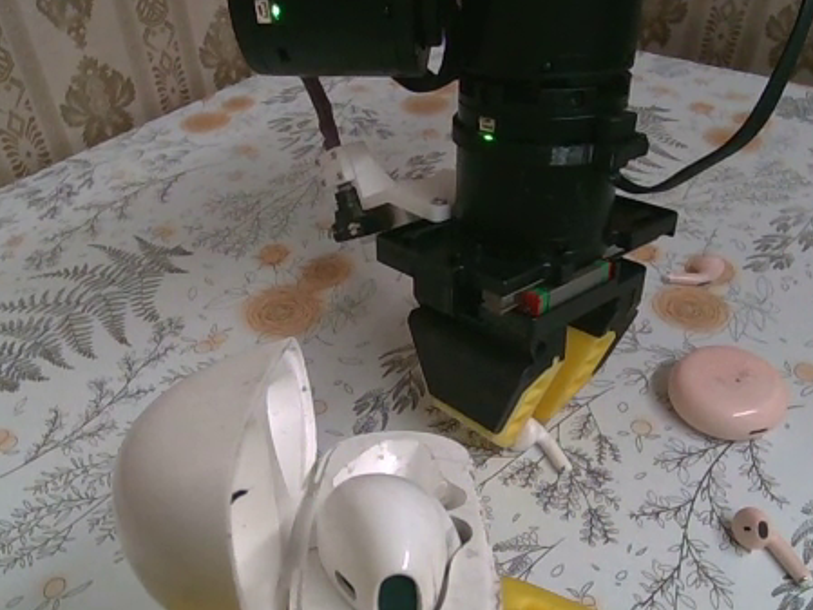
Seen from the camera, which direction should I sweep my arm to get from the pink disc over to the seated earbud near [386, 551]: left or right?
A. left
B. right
A

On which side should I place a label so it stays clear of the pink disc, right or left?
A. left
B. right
A

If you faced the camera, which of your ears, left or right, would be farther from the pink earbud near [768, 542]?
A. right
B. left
A

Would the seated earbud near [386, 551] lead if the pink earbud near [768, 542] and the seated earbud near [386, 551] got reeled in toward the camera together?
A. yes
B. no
A

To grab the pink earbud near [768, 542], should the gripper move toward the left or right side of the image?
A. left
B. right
B

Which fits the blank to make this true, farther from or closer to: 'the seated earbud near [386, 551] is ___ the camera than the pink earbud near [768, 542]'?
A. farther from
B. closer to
B

